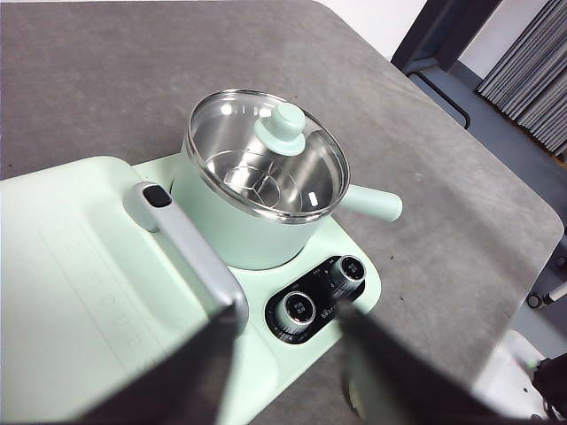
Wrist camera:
The knob at (296, 309) — how wide is it in reality? Answer in cm. Tell me briefly. Answer: Something like 3.7 cm.
Can you tell how far the knob at (296, 309) is from the camera? Answer in cm. Tell me briefly. Answer: Depth: 35.5 cm.
